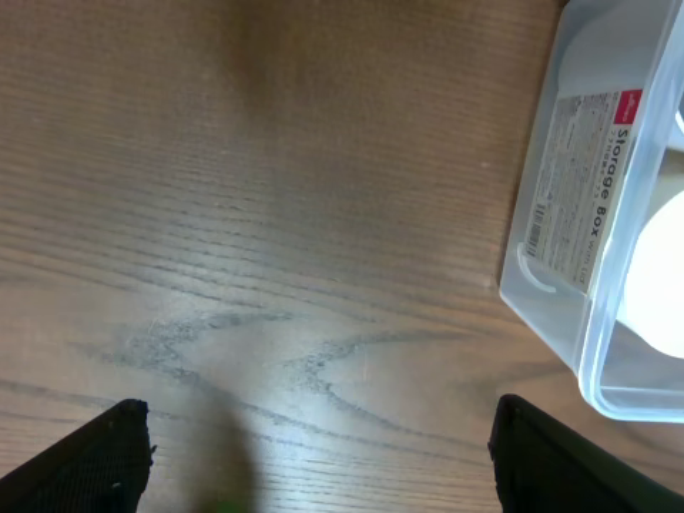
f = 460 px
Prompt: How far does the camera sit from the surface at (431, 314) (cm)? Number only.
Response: 27.8

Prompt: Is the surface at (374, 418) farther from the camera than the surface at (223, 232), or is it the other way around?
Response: surface at (374, 418)

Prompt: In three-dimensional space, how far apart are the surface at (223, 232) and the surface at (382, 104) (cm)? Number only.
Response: 10.6

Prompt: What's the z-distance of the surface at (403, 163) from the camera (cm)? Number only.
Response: 24.9

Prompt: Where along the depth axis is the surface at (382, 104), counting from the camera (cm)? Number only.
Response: 23.8

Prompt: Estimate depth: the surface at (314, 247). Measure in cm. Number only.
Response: 25.4

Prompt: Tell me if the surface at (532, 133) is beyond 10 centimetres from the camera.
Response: Yes

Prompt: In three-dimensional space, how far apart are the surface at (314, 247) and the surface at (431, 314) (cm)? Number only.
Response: 8.2

